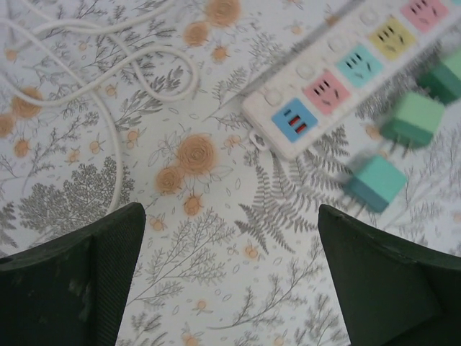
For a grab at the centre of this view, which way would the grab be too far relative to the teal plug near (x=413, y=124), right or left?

left

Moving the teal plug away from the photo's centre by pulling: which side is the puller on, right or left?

right

